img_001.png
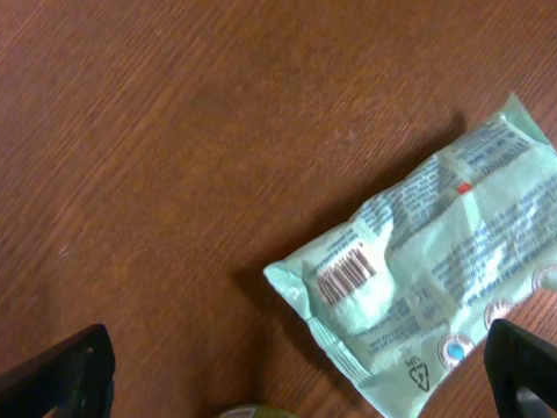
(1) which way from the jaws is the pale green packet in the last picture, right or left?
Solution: right
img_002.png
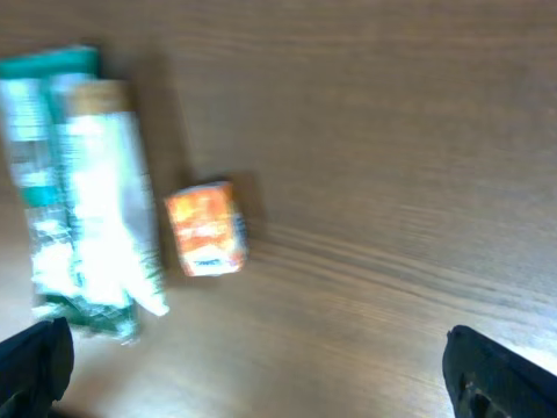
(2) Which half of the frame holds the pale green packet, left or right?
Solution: left
